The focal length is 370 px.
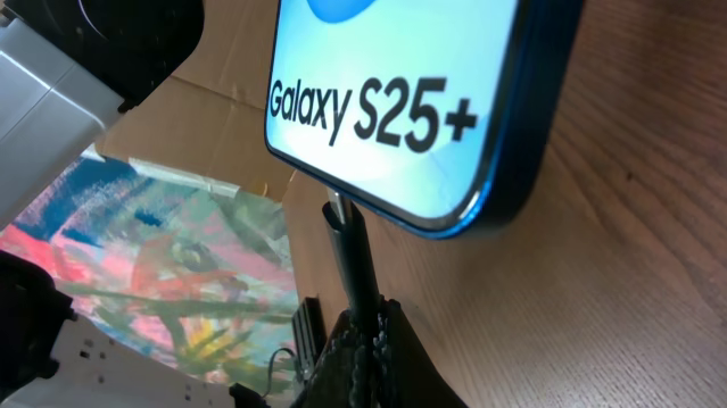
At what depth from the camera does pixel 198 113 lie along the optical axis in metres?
0.755

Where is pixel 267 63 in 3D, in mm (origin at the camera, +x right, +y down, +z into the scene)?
(-189, -279, 726)

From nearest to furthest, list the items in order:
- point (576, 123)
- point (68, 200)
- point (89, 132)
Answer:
1. point (89, 132)
2. point (576, 123)
3. point (68, 200)

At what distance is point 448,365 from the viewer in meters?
0.353

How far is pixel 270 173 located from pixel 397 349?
853 millimetres

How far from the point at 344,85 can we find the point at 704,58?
0.296 m

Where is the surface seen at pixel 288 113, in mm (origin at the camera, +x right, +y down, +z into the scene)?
(-16, -20, 80)

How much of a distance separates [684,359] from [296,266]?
2.005 ft

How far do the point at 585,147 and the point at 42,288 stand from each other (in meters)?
0.445

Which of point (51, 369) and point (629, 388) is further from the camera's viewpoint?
point (51, 369)

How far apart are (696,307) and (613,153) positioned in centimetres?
11.3

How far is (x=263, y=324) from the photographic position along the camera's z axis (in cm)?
128.4

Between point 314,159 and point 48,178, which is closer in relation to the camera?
point 314,159

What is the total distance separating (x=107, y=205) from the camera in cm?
84.7

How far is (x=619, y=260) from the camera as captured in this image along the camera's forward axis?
0.825 ft

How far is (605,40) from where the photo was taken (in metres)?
0.298

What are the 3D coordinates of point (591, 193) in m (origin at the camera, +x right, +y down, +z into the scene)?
(0.172, -0.008, 0.279)

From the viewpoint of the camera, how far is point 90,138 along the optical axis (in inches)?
6.84

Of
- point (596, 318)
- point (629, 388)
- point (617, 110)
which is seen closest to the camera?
point (629, 388)

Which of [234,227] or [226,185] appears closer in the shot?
[226,185]

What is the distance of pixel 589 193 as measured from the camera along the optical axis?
279 mm

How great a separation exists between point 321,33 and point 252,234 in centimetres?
99.3

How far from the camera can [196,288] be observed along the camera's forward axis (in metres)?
1.085
